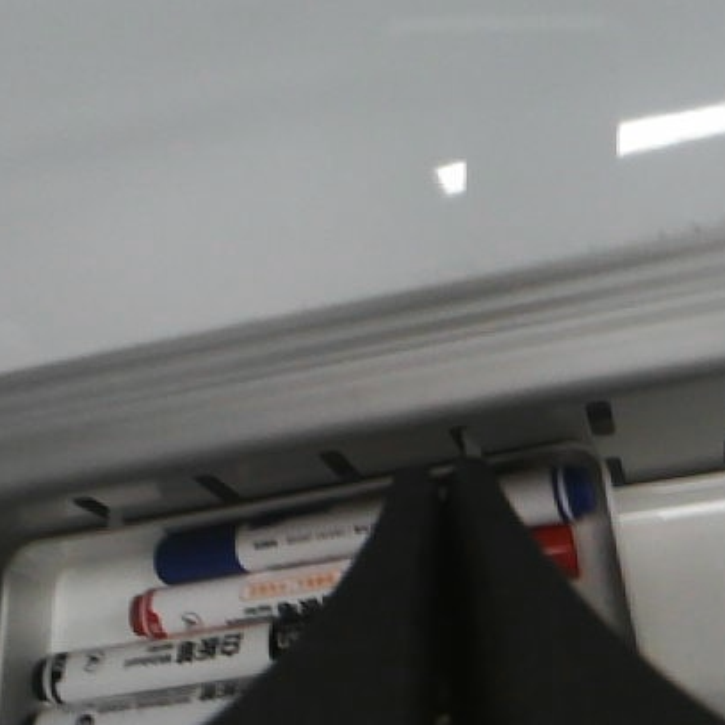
the taped marker pen at 166,713 L-R distance from jaws (metres): left 0.083
approach-axis distance from fingertips to the taped marker pen at 166,713 (metres): 0.106
